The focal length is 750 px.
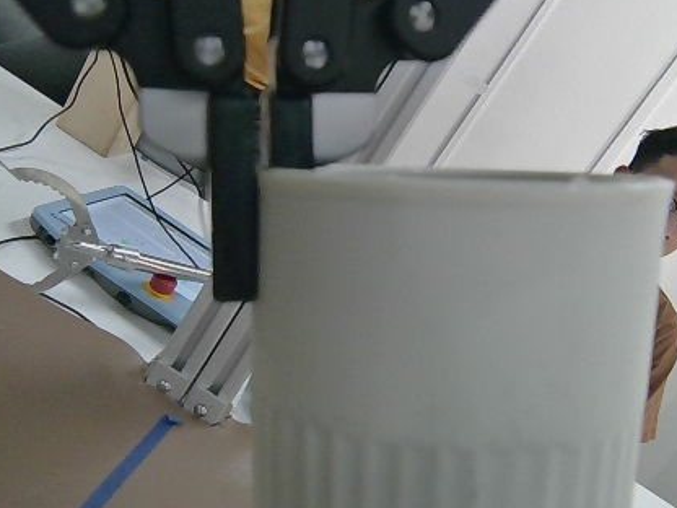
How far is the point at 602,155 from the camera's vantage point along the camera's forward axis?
233.8cm

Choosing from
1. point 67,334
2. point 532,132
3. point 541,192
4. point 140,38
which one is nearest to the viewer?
point 541,192

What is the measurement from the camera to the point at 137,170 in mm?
1229

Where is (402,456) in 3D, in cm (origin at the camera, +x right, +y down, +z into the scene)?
(0.9, 3.0, 10.9)

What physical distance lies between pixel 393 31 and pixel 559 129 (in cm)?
234.1

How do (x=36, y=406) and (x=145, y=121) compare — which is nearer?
(x=145, y=121)

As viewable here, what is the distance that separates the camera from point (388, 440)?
109 millimetres

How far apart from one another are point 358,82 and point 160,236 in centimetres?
89.7

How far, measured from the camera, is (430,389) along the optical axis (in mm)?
107

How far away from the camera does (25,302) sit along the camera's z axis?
578 millimetres

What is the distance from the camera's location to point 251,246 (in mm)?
128

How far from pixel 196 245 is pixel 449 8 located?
0.929 metres

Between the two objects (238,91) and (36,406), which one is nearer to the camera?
(238,91)

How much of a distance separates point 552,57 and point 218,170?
2335mm

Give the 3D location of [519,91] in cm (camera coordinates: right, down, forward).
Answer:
(56.4, -50.3, 232.6)

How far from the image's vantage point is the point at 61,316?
0.585 m

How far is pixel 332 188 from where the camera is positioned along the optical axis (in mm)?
112

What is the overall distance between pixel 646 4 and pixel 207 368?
210.3 centimetres

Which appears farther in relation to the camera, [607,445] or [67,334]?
[67,334]

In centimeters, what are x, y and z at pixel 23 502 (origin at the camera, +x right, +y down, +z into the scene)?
(-17.3, 13.7, 41.9)

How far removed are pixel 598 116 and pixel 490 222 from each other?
2379mm

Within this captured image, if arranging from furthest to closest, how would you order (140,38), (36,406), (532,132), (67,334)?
(532,132) > (67,334) > (36,406) > (140,38)

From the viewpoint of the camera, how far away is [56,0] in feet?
0.393
